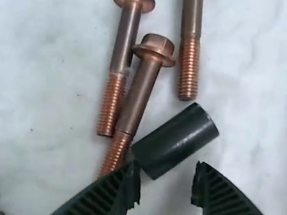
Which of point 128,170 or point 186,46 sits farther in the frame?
point 186,46

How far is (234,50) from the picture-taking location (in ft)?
0.52

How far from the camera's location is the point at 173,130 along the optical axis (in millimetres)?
137

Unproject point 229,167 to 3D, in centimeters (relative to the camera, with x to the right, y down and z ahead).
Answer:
(4.2, 3.0, 14.2)

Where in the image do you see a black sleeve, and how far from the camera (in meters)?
(173,140), 0.136 meters

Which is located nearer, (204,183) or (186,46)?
(204,183)

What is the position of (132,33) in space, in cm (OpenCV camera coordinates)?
(-0.6, -3.9, 15.7)

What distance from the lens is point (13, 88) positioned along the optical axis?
167 mm

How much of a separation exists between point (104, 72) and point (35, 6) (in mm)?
59

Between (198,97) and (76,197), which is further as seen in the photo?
(198,97)

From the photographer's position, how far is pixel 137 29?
161 mm

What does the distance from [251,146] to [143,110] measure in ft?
0.19

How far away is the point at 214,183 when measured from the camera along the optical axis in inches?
4.42

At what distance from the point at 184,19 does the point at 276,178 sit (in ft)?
0.30

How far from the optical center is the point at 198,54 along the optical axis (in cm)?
15.2

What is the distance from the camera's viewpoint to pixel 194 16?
0.501 feet

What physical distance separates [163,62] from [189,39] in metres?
0.02

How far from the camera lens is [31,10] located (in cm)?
17.8
